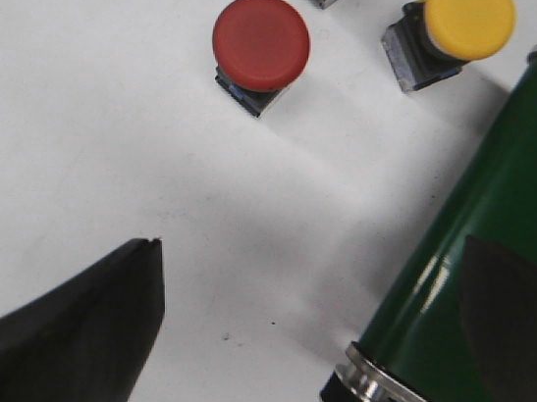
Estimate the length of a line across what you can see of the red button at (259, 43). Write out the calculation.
Real size ≈ 3.7 cm
Endpoints: (213, 43), (309, 43)
Size in pixels = 309 − 213 = 96 px
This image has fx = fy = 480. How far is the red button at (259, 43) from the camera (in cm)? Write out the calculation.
Distance = focal length × real size ÷ size in pixels = 480 × 3.7 ÷ 96 = 18.5 cm
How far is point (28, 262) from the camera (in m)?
0.24
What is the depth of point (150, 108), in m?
0.25
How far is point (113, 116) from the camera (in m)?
0.25
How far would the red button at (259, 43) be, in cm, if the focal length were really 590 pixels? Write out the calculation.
Distance = focal length × real size ÷ size in pixels = 590 × 3.7 ÷ 96 = 22.7 cm
